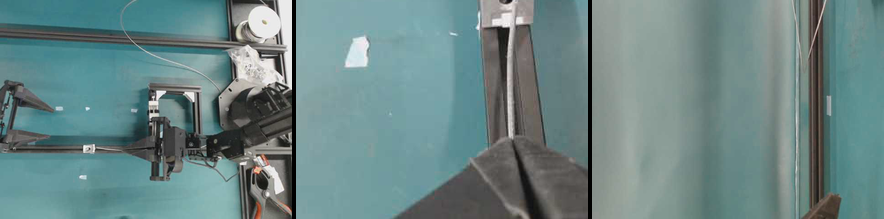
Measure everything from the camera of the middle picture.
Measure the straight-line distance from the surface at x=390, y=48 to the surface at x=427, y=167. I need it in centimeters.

Approximately 6.8 centimeters.

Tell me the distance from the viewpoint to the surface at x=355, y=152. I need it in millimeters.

Approximately 245 millimeters.

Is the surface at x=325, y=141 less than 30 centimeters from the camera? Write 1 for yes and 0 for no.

1

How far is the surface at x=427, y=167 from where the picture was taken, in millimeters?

Approximately 236 millimeters.

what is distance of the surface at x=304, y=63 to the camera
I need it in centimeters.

Approximately 27.6 centimeters.

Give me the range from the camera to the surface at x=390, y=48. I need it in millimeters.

Approximately 276 millimeters.

